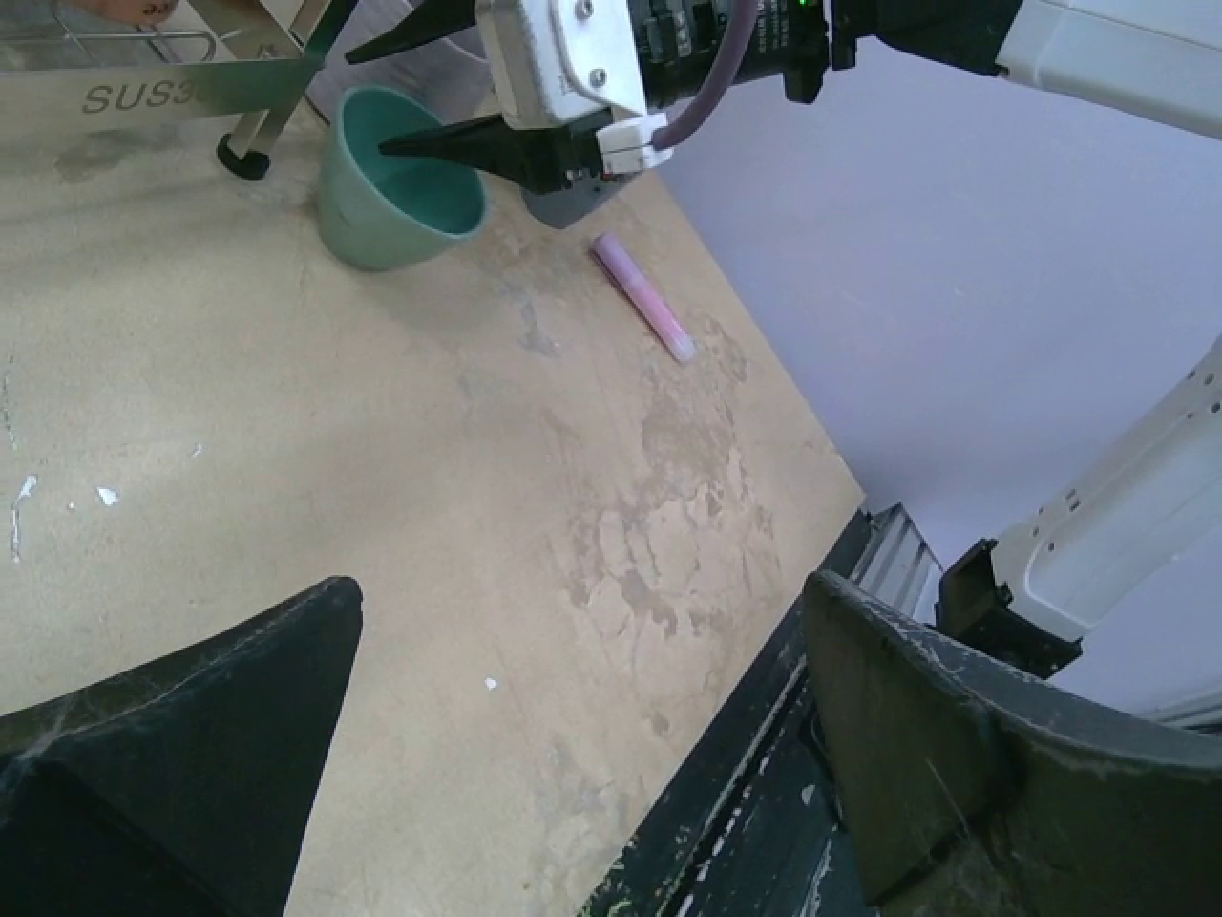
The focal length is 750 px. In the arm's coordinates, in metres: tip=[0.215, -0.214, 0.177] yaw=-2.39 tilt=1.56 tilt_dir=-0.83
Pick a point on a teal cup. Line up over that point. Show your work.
Teal cup: pixel (392, 211)
Where the gripper would land: (246, 791)
Error right in the image ≈ -0.035 m, after correcting for the viewing angle (in raw pixels, the point is right of the landing spot)
Error up in the image ≈ 0.232 m
Image right, in the arm's axes = (cos(yaw), sin(yaw)) = (cos(-2.39), sin(-2.39)) = (-0.731, -0.683)
Image up, in the arm's axes = (-sin(yaw), cos(yaw)) = (0.683, -0.731)
Move = error right * image right + error up * image up = -0.035 * (-0.731, -0.683) + 0.232 * (0.683, -0.731) = (0.184, -0.146) m
New position = tip + move = (0.215, -0.214) + (0.184, -0.146) = (0.399, -0.360) m
Length of the move = sqrt(0.184^2 + (-0.146)^2) = 0.235 m
Lined up before the move (within 0.02 m)? 0.235 >= 0.02, so no
